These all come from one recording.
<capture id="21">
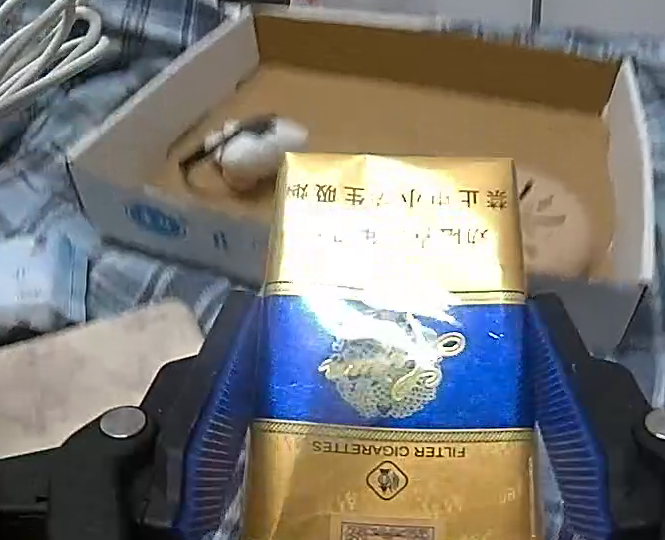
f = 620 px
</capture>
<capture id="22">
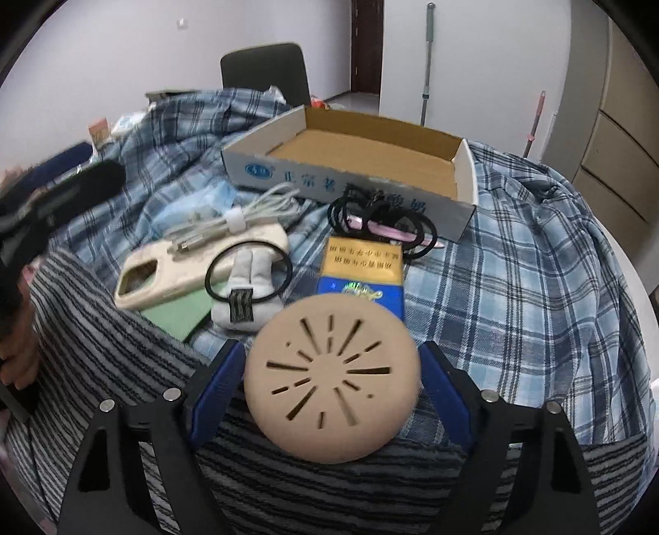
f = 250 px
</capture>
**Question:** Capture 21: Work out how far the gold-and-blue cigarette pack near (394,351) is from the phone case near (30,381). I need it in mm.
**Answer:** Approx. 153 mm.

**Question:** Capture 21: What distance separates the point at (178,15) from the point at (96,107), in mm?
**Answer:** Approx. 86 mm.

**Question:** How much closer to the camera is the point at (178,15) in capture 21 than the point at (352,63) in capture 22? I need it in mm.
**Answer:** 2505 mm.

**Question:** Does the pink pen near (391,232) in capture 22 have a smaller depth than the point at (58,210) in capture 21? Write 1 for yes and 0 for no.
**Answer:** 1

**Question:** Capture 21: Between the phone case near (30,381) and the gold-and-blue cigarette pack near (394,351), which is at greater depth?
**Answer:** The phone case.

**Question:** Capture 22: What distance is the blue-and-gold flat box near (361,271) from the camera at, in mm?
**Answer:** Approx. 158 mm.

